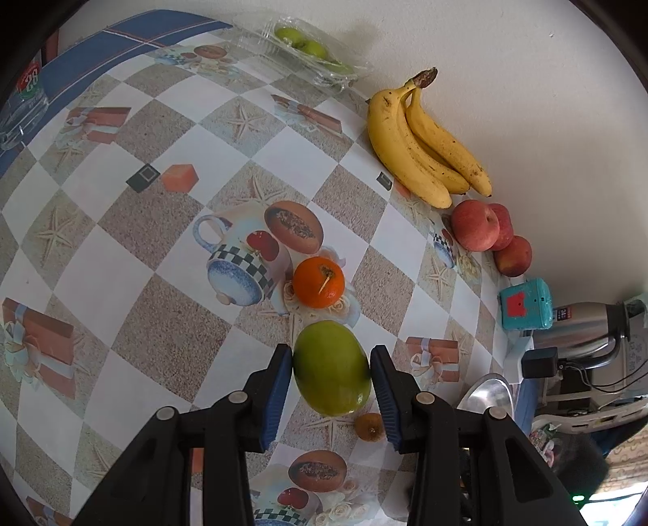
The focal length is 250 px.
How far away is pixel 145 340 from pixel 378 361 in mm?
140

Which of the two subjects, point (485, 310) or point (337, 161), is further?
point (485, 310)

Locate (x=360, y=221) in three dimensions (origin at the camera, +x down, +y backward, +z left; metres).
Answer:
(-0.060, -0.228, -0.030)

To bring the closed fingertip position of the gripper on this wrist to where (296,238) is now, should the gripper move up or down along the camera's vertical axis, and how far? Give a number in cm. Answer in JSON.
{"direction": "up", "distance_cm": 7.2}

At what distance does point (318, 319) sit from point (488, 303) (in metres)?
0.29

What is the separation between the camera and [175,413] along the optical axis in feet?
0.20

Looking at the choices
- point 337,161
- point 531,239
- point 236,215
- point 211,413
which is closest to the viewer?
point 211,413

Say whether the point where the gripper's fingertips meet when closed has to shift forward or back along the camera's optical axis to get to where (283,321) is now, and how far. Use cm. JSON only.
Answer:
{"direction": "forward", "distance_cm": 4.6}

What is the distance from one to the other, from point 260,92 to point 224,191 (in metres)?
0.15

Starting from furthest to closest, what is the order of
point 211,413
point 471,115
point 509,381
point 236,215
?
point 509,381 > point 471,115 > point 236,215 > point 211,413

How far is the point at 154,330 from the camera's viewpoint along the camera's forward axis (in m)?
0.13

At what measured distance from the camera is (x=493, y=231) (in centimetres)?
27.6

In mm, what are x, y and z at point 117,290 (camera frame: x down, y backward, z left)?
(4, -121, 139)

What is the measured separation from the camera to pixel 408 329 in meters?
0.23

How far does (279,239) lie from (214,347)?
0.307 ft

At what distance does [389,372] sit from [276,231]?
139 mm

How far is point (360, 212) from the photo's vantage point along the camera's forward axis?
23.1 centimetres

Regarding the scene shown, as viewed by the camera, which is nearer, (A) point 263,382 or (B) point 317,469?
(A) point 263,382

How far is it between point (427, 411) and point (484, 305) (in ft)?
1.06

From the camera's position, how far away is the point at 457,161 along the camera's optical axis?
0.906 feet

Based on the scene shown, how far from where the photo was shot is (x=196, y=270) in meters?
0.15

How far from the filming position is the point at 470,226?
28.2 centimetres

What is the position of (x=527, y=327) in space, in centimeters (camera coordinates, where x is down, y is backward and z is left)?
(7.0, -30.8, -32.7)

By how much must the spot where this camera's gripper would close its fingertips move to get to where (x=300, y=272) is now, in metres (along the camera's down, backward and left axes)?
(-0.043, -0.037, 0.018)

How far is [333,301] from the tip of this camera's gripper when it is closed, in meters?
0.05

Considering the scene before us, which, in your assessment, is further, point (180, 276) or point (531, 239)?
point (531, 239)

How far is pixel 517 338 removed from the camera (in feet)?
1.25
